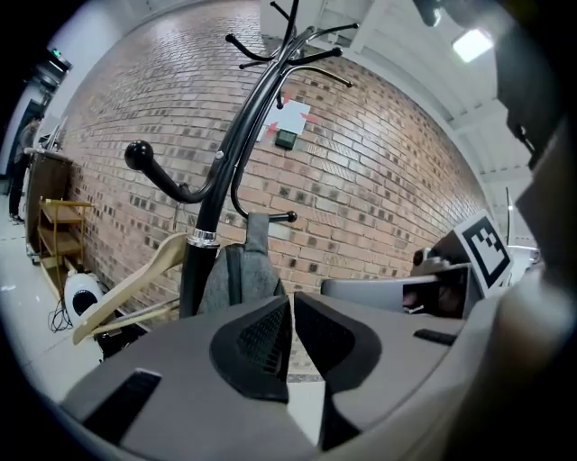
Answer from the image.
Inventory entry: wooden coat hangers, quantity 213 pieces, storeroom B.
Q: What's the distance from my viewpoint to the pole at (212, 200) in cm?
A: about 17.6 cm
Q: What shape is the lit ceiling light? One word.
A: Rectangular
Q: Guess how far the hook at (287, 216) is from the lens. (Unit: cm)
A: about 23.5 cm
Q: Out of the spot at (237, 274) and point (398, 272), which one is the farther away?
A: point (398, 272)
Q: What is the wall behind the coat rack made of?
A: Brick
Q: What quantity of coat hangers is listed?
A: 213 pieces
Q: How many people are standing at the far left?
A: One person
